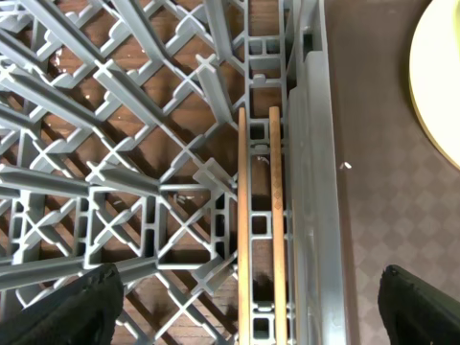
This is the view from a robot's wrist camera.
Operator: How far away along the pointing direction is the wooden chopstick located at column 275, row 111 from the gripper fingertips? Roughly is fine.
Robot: 15 cm.
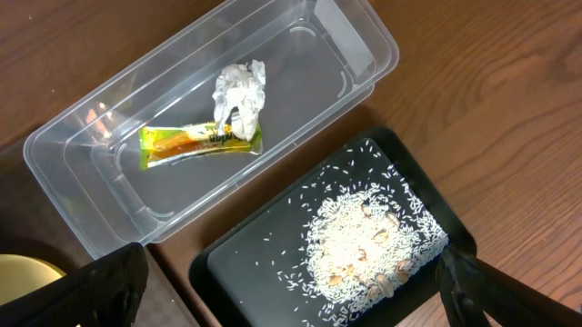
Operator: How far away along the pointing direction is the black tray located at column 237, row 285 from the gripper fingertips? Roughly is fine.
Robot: 18 cm.
